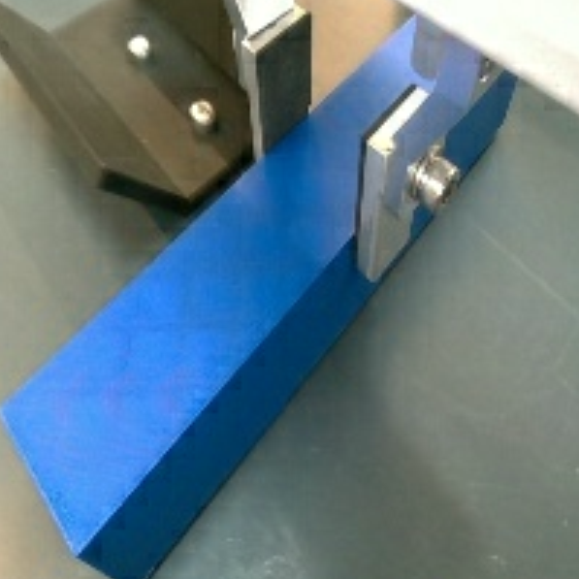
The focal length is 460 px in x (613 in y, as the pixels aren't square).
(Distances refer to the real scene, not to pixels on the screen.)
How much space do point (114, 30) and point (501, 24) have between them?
220mm

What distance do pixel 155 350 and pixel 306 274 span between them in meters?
0.04

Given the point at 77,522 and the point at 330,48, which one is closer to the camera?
the point at 77,522

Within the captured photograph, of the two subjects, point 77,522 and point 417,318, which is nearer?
point 77,522

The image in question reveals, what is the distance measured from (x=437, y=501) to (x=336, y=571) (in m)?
0.04

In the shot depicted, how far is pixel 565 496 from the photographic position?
0.14 meters

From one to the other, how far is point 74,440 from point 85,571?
0.04m

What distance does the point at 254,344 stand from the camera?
11.5 centimetres

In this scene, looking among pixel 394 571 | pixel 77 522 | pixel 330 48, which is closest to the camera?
pixel 77 522

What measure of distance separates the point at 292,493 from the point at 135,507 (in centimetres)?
5.1

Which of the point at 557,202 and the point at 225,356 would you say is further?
the point at 557,202

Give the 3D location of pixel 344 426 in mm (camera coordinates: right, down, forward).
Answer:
(18, 34, 148)

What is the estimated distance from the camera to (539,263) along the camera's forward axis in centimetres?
17.3

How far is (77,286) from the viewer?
0.572 feet

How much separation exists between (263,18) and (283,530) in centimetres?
11.1

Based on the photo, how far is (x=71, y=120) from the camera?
0.524 ft

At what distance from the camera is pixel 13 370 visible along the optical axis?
0.16 metres

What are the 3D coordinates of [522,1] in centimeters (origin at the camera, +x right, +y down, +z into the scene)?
(3.1, -2.9, 5.9)

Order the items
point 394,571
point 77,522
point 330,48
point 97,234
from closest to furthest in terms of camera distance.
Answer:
point 77,522 → point 394,571 → point 97,234 → point 330,48

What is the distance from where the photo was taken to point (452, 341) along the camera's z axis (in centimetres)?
16.0

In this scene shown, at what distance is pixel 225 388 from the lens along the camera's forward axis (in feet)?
0.37

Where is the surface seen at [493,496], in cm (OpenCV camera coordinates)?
(6.3, 4.8, 13.6)

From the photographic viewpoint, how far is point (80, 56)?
0.22 m
